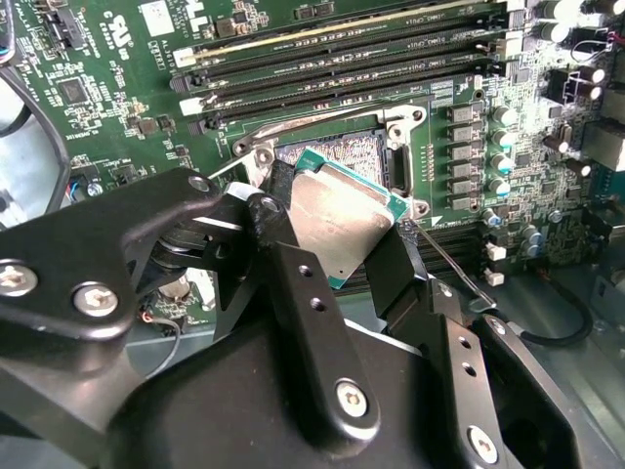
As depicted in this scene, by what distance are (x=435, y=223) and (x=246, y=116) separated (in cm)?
12.7

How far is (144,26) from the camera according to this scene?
0.578ft

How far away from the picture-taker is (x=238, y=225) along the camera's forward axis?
11.4 centimetres

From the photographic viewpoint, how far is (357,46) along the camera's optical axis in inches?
7.16

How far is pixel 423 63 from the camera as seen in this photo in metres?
0.19

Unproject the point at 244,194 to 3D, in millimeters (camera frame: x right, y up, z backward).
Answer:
(-22, 12, -127)

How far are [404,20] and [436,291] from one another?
0.426 feet

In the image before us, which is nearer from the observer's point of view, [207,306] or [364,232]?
[364,232]

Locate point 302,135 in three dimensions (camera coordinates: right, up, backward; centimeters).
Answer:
(-0.5, 5.1, -20.3)

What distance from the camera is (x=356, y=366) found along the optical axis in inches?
2.79

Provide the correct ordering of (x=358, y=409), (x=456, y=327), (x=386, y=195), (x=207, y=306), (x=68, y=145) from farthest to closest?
(x=207, y=306)
(x=68, y=145)
(x=386, y=195)
(x=456, y=327)
(x=358, y=409)

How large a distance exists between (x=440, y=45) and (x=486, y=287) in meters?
0.16

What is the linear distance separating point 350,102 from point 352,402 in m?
0.16

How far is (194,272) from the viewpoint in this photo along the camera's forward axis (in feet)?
0.81

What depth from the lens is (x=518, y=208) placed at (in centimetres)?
23.0

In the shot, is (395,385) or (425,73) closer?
(395,385)

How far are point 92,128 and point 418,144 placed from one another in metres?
0.17

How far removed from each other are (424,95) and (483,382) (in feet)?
0.50

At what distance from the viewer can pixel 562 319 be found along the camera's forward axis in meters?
0.22

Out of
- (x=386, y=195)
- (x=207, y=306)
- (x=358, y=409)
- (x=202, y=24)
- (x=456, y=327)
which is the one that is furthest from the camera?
(x=207, y=306)

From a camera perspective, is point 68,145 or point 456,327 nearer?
point 456,327

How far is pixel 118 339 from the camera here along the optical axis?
0.06 m

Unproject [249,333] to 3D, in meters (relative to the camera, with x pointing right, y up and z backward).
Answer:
(-0.012, -0.020, -0.077)
